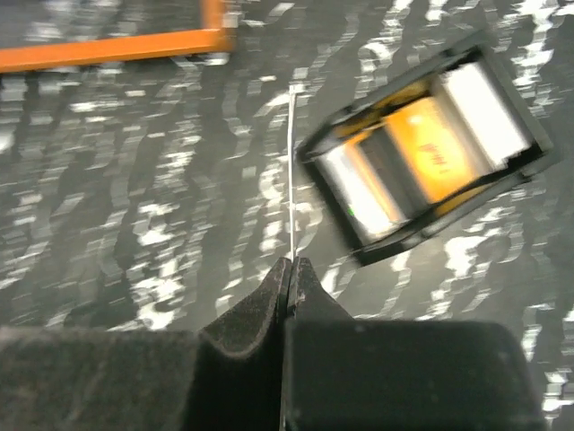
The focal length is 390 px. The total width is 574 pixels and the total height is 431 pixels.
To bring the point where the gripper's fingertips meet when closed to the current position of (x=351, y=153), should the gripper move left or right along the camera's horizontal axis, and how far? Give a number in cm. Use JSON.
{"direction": "right", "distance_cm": 5.8}

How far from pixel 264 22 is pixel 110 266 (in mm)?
290

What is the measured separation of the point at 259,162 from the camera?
390mm

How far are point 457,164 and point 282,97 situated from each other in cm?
18.0

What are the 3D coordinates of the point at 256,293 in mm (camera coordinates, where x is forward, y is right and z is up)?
(106, -8, -21)

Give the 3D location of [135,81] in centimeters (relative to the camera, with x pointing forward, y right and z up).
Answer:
(40.7, -15.3, 13.7)

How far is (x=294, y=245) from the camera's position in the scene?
1.256ft

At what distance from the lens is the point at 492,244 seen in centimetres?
36.1

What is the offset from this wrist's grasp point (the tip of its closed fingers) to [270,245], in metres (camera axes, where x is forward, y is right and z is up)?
(0.236, -0.018, -0.011)

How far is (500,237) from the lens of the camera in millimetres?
361

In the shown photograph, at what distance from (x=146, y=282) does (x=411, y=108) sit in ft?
1.010

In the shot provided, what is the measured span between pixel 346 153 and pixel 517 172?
0.144 m

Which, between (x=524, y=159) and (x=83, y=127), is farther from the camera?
(x=83, y=127)

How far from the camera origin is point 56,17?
0.413 metres

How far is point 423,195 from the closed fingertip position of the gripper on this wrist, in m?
0.239

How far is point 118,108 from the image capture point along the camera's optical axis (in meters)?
0.408

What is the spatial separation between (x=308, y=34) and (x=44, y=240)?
1.115ft

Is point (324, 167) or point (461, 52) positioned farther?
point (324, 167)

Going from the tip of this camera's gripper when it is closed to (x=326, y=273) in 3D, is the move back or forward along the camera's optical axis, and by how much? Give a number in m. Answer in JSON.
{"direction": "forward", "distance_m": 0.229}

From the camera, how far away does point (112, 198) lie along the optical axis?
40.5cm

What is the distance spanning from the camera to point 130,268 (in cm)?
40.0

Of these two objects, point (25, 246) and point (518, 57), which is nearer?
point (518, 57)

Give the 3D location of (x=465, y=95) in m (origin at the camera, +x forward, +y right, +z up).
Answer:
(0.314, 0.148, 0.100)

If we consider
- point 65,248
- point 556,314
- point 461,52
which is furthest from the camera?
point 65,248

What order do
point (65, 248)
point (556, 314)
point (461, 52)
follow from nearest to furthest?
point (461, 52) < point (556, 314) < point (65, 248)

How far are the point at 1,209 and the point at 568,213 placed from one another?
0.568 meters

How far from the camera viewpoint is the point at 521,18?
1.198ft
